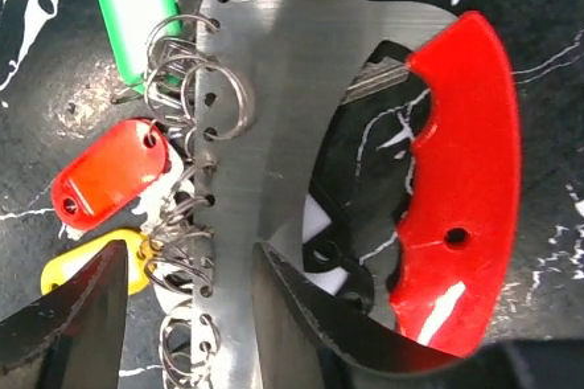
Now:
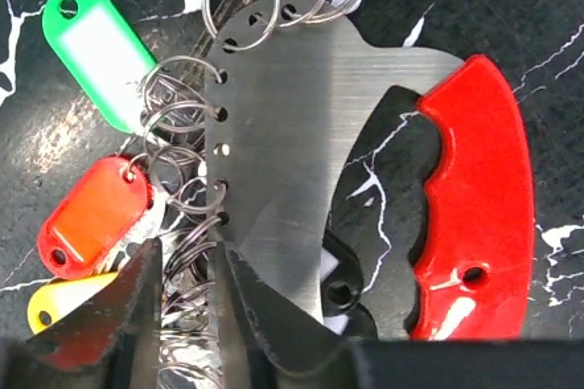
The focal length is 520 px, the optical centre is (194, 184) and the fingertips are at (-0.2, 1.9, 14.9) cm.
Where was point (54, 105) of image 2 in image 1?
[94, 30]
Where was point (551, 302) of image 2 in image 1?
[577, 275]
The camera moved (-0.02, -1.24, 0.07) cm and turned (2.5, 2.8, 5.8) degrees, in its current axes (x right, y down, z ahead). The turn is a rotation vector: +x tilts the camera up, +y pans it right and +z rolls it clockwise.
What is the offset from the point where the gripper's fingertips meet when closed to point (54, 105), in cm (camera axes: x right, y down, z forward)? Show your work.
Same point in image 1: (94, 30)
Lens distortion: small
Without the rotation = (94, 30) rotated by (-2.5, -2.8, -5.8) degrees = (55, 65)
Disparity in y = 65 - 105 = -40 px
Pixels from centre = 65 - 184 = -119 px
Depth = (focal length · move down - pixels from centre · move ahead) / disparity = (520 · (-1.24) - (-119) · 0.07) / (-40) = (-644.8 - (-8.33)) / (-40) = -636.47 / (-40) = 15.9 cm
Right of the camera = (x - centre x) · depth / focal length = (54 - 194) · 15.9 / 520 = -4.3 cm
Down from the camera = (y - centre y) · depth / focal length = (105 - 184) · 15.9 / 520 = -2.4 cm
From the fingertips = (right, down, depth) - fingertips = (-4.3, -2.4, 15.9) - (-0.2, 1.9, 14.9) = (-4.1, -4.3, 1.0) cm
Would closing now pinch that exact spot? no
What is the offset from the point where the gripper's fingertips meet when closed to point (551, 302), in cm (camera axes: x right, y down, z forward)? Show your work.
Same point in image 1: (577, 275)
Lens distortion: small
Without the rotation = (577, 275) rotated by (-2.5, -2.8, -5.8) degrees = (550, 258)
Disparity in y = 258 - 302 = -44 px
Pixels from centre = 258 - 184 = 74 px
Depth = (focal length · move down - pixels from centre · move ahead) / disparity = (520 · (-1.24) - 74 · 0.07) / (-44) = (-644.8 - 5.18) / (-44) = -649.98 / (-44) = 14.8 cm
Right of the camera = (x - centre x) · depth / focal length = (551 - 194) · 14.8 / 520 = 10.2 cm
Down from the camera = (y - centre y) · depth / focal length = (302 - 184) · 14.8 / 520 = 3.4 cm
From the fingertips = (right, down, depth) - fingertips = (10.2, 3.4, 14.8) - (-0.2, 1.9, 14.9) = (10.4, 1.5, -0.1) cm
Would closing now pinch that exact spot? no
